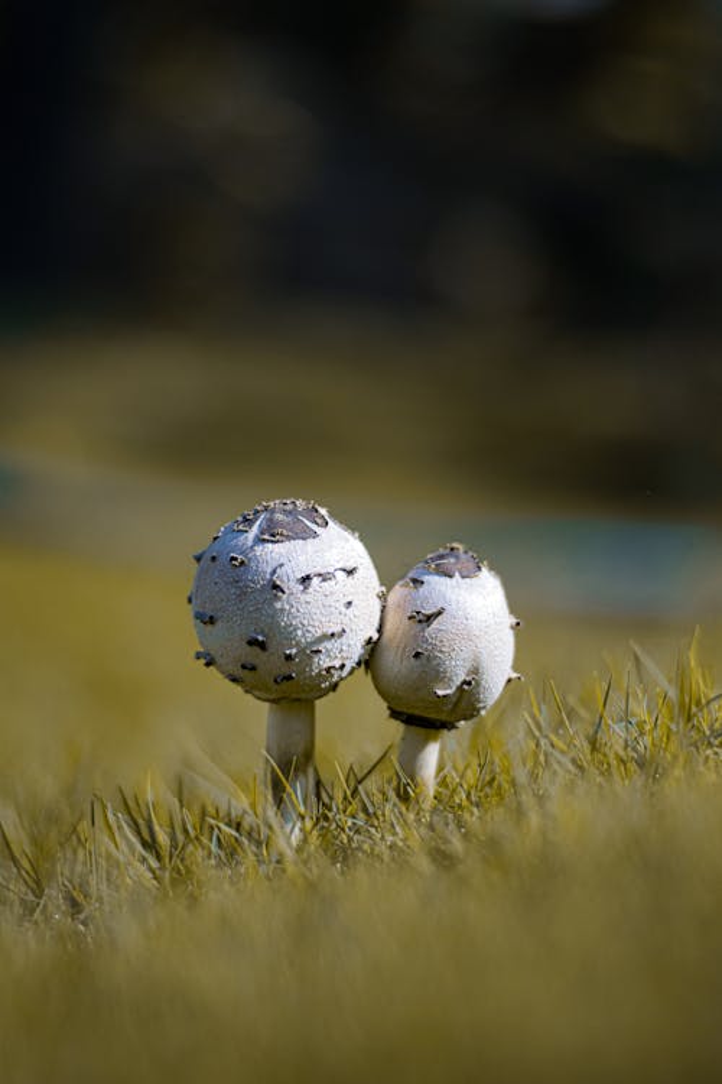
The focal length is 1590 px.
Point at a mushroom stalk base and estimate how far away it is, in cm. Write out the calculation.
Position in the image: (292, 755)
Opposite edges: (290, 700), (293, 818)
Size in the image = √((293 - 290)² + (818 - 700)²) = 118 px
Actual size ≈ 3.8 cm
Distance from the camera = focal length × actual size / size in the image = 1590 × 3.8 / 118 = 51.2 cm
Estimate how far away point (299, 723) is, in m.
0.514
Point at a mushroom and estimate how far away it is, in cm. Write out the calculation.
Position in the image: (286, 622)
Opposite edges: (280, 500), (292, 815)
Size in the image = √((292 - 280)² + (815 - 500)²) = 315 px
Actual size ≈ 9.6 cm
Distance from the camera = focal length × actual size / size in the image = 1590 × 9.6 / 315 = 48.5 cm
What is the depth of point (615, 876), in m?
0.369
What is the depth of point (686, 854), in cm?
37.3
